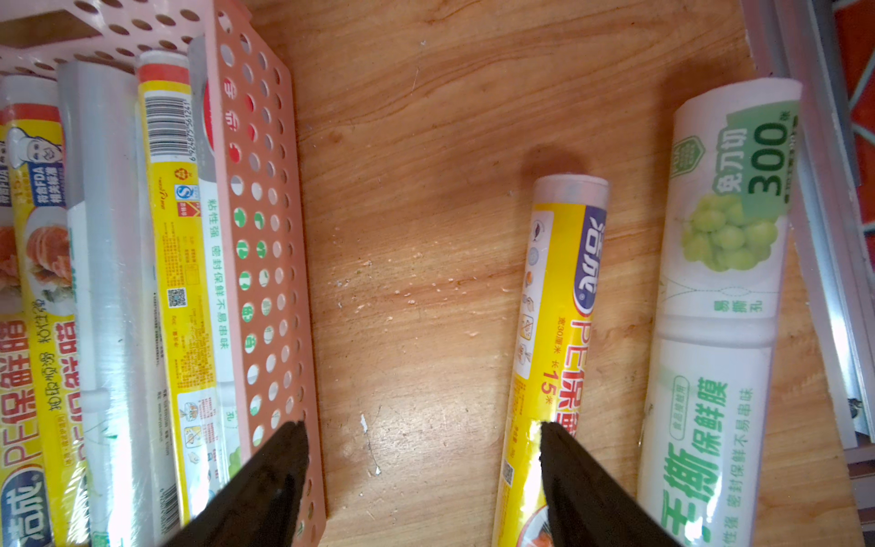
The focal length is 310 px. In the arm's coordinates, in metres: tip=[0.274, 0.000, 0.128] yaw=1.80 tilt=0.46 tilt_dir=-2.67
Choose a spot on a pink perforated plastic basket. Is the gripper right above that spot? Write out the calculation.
Pink perforated plastic basket: pixel (253, 112)
Going straight down, the gripper lands at: (450, 343)
Gap right in the image ≈ -0.105 m
Gap up in the image ≈ 0.127 m
Image right, in the arm's axes = (cos(yaw), sin(yaw)) = (cos(1.80), sin(1.80)) = (-0.227, 0.974)
Image up, in the arm's axes = (-sin(yaw), cos(yaw)) = (-0.974, -0.227)
Move = gap right × image right + gap up × image up = -0.105 × (-0.227, 0.974) + 0.127 × (-0.974, -0.227) = (-0.100, -0.131) m
Goal = tip + move = (0.274, 0.000) + (-0.100, -0.131) = (0.174, -0.131) m
Distance to move = √((-0.100)² + (-0.131)²) = 0.165 m
Lined up (within 0.02 m)? 0.165 ≥ 0.02, so no
